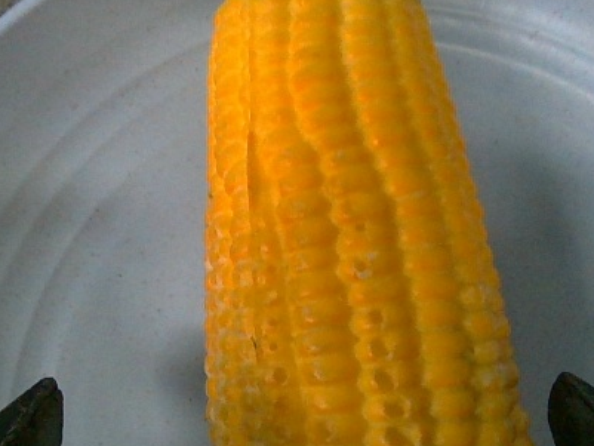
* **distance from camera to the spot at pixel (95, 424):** 12 cm
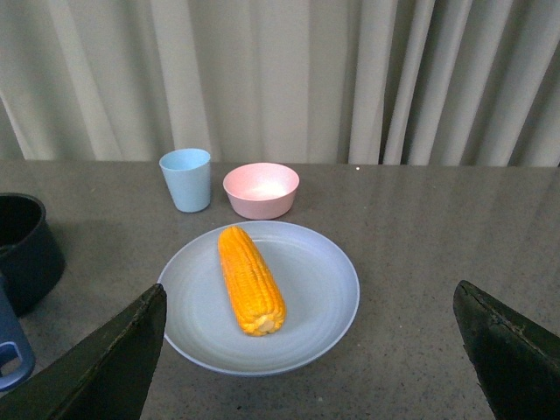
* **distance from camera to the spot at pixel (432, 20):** 56 cm
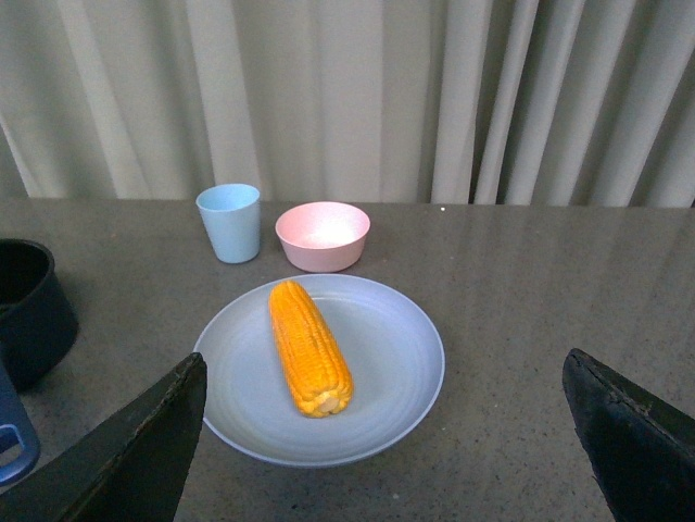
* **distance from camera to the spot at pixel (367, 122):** 62 cm
